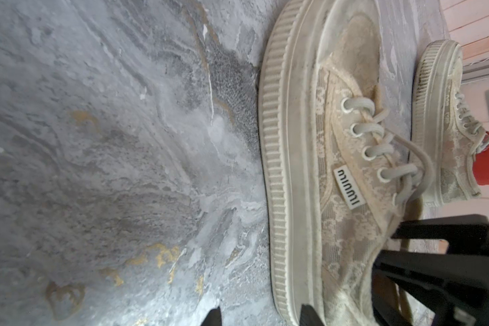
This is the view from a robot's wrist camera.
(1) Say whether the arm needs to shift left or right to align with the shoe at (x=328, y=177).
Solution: Right
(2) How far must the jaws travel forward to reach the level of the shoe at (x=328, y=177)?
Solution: 63 mm
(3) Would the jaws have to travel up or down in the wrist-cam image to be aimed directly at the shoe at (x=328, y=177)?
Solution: Up
